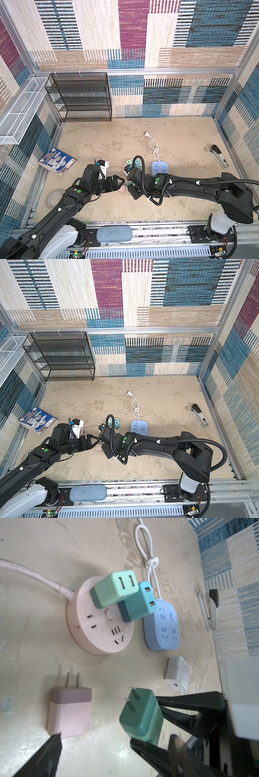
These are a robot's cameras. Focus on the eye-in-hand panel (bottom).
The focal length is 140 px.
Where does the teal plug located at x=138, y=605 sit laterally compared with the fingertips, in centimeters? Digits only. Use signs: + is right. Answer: +3.3
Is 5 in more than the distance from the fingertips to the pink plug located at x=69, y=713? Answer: yes
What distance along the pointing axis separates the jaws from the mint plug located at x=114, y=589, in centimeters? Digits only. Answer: 10.1
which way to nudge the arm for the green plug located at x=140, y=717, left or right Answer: right
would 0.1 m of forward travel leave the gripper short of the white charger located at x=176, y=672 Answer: yes
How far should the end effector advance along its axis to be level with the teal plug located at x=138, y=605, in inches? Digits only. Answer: 5.1
